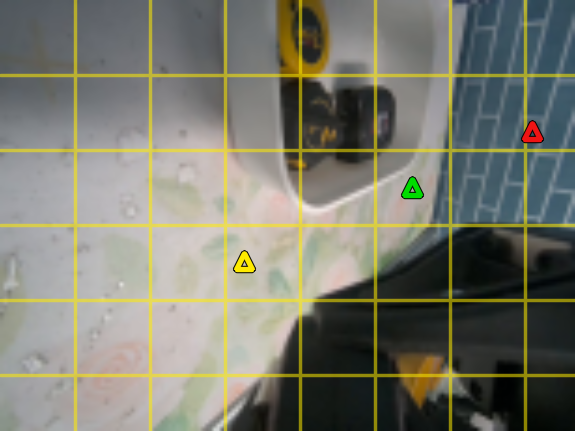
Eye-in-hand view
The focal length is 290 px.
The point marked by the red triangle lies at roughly 520 millimeters from the camera.
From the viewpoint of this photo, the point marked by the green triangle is 530 millimeters away.
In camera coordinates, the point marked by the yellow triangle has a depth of 270 millimeters.
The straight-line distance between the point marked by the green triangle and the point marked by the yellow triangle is 393 millimeters.
